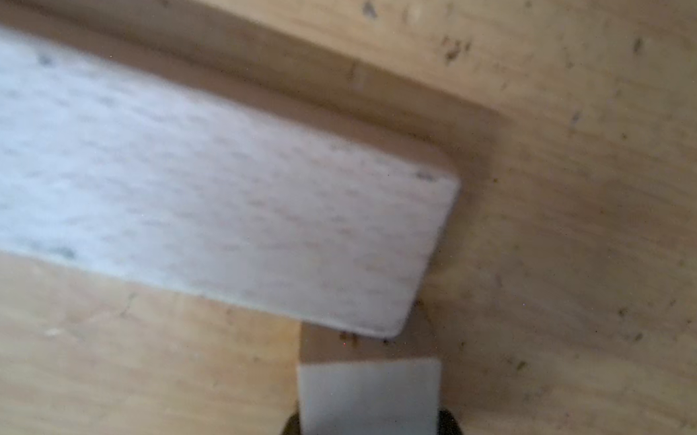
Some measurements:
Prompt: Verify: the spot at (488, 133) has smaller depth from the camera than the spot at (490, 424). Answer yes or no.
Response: Yes.

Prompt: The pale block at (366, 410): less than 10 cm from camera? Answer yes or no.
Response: Yes.

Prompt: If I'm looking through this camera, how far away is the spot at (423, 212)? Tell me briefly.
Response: About 6.5 cm.

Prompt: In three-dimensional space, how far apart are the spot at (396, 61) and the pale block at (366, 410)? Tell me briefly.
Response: The distance is about 5.4 cm.

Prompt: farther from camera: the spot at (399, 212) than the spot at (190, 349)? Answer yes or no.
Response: No.

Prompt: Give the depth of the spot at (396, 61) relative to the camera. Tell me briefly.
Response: 6.8 cm or so.

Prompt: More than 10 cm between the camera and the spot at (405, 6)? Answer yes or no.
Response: No.

